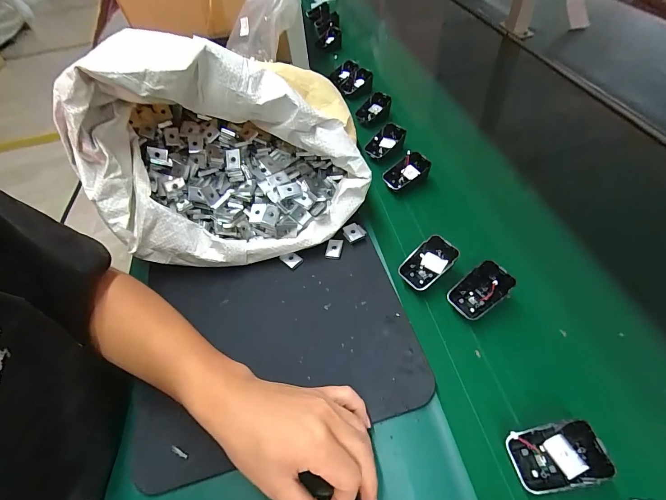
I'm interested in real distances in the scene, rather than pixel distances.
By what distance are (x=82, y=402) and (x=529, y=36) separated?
1.112 meters

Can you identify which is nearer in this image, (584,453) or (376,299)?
(584,453)

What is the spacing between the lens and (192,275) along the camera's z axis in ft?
1.435

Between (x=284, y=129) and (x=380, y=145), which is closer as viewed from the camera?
(x=284, y=129)

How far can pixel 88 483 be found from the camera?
299 millimetres

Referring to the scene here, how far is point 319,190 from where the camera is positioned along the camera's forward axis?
0.465 m

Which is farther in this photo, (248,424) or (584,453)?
(584,453)

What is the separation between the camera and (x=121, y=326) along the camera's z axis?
29.9 cm

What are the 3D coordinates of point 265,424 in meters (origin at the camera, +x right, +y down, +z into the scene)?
(-0.050, 0.128, 0.247)

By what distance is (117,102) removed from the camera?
0.396 m

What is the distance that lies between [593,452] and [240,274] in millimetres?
397

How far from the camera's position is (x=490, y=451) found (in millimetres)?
315

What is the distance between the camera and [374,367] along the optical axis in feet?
1.150

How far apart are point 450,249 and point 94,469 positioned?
425mm

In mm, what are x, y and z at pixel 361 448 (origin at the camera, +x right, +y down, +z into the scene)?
(23, 157, 265)

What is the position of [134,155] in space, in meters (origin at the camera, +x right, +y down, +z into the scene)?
(-0.254, -0.122, 0.429)

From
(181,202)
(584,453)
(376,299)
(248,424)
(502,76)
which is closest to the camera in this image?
(248,424)

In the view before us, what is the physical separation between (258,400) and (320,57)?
0.910m

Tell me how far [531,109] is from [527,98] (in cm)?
14.4

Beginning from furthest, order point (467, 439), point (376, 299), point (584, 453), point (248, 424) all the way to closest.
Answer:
point (376, 299), point (467, 439), point (584, 453), point (248, 424)

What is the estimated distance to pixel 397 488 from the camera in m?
0.292

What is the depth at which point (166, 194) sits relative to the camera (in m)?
0.442

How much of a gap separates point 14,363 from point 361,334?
0.288 m
